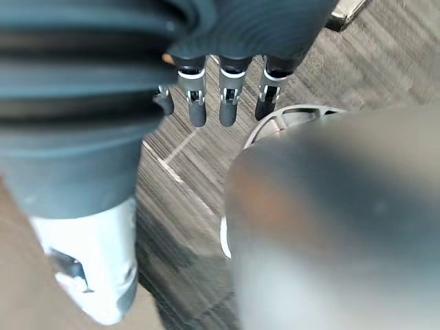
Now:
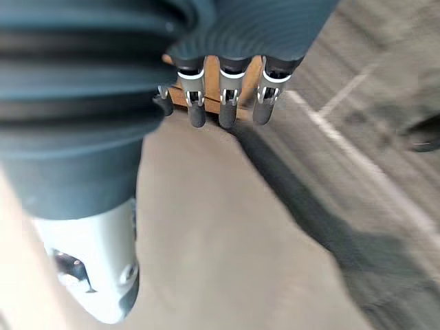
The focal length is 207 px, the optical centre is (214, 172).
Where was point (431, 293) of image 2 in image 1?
hidden
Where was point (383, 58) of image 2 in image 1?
hidden
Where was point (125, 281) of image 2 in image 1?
on the gripper
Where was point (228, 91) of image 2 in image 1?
on the gripper
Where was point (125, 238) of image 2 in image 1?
on the gripper
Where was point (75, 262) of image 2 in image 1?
on the gripper
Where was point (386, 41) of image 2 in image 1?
hidden
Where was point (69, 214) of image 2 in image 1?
on the gripper
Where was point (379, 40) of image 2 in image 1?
hidden
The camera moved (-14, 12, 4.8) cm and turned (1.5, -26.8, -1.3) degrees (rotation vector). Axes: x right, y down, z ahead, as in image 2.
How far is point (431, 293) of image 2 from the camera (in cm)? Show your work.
Same point in image 1: hidden, so can't triangulate
Depth by eye ≈ 45.9 cm
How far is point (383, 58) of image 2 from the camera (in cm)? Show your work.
Same point in image 1: hidden, so can't triangulate
Depth by eye ≈ 49.1 cm
